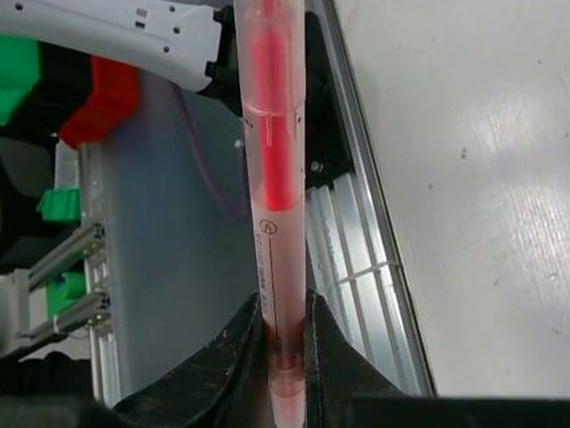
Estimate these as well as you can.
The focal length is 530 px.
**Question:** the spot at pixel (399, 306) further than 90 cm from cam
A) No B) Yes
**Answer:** A

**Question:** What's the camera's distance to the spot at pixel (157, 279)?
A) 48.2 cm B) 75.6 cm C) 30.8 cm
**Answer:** B

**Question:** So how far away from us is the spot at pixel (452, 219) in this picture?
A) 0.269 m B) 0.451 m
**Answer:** B

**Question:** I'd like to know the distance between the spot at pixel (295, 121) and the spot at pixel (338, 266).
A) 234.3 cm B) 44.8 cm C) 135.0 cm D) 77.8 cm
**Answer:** B

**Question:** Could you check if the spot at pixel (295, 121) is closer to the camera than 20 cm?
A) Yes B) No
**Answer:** A

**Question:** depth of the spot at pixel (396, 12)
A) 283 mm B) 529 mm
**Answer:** B

